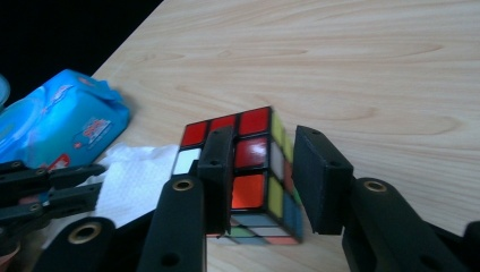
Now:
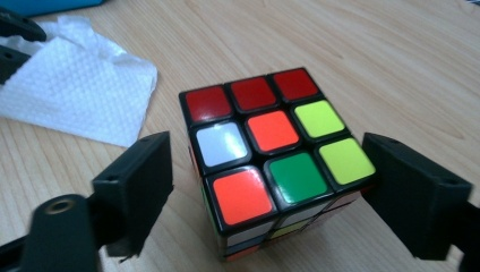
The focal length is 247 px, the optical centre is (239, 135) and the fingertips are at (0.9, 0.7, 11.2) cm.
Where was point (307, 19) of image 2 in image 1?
[265, 42]
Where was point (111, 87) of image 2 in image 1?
[156, 175]
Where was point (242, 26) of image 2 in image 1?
[222, 78]
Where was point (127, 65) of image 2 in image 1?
[160, 155]
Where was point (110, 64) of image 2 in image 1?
[148, 160]
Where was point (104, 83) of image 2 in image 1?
[150, 174]
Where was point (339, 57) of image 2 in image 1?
[303, 52]
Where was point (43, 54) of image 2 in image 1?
[108, 178]
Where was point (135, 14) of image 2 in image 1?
[149, 118]
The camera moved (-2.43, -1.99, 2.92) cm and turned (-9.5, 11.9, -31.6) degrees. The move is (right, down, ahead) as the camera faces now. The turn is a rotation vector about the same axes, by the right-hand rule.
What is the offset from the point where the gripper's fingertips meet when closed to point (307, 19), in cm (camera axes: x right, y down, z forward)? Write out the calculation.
Match in image 1: (265, 42)
Lens distortion: small
Without the rotation = (265, 42) rotated by (9.5, -11.9, 31.6) degrees = (275, 12)
Parallax in x = 275 - 307 = -32 px
Pixels from centre = 275 - 239 = 36 px
Depth = (focal length × move right - pixels from centre × move ahead) / parallax = (247 × (-2.43) - 36 × 2.92) / (-32) = (-600.21 - 105.12) / (-32) = -705.33 / (-32) = 22.0 cm
Right of the camera = (x - centre x) × depth / focal length = (307 - 239) × 22.0 / 247 = 6.1 cm
Down from the camera = (y - centre y) × depth / focal length = (19 - 135) × 22.0 / 247 = -10.3 cm
Offset = (right, down, depth) - fingertips = (6.1, -10.3, 22.0) - (0.9, 0.7, 11.2) = (5.2, -11.0, 10.8) cm
Between the fingers? no
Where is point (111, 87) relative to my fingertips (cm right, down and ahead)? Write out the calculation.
Match in image 1: (156, 175)
Lens distortion: small
Without the rotation = (156, 175) rotated by (9.5, -11.9, 31.6) degrees = (97, 68)
Parallax in y = 68 - 87 = -19 px
Pixels from centre = 68 - 135 = -67 px
Depth = (focal length × move down - pixels from centre × move ahead) / parallax = (247 × (-1.99) - (-67) × 2.92) / (-19) = (-491.53 - (-195.64)) / (-19) = -295.89 / (-19) = 15.6 cm
Right of the camera = (x - centre x) × depth / focal length = (111 - 239) × 15.6 / 247 = -8.1 cm
Down from the camera = (y - centre y) × depth / focal length = (87 - 135) × 15.6 / 247 = -3.0 cm
Offset = (right, down, depth) - fingertips = (-8.1, -3.0, 15.6) - (0.9, 0.7, 11.2) = (-9.0, -3.7, 4.4) cm
Between the fingers? no
